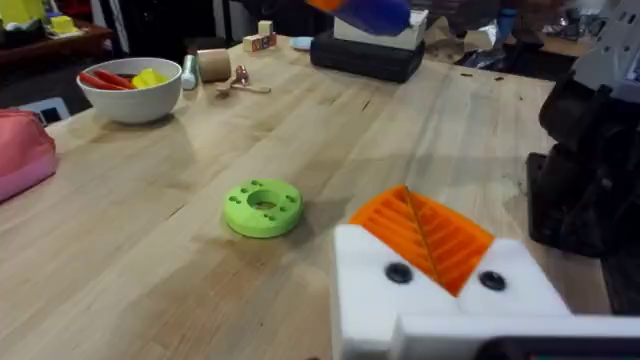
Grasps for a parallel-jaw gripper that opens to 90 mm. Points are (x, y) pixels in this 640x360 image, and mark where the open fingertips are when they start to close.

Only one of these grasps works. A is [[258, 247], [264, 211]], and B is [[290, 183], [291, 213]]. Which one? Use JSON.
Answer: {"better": "A", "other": "finger_hits_object"}

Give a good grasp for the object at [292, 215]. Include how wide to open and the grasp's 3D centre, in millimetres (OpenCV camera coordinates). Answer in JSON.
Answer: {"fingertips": [[263, 251], [265, 207]], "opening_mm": 68, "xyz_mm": [-57, 49, 399]}

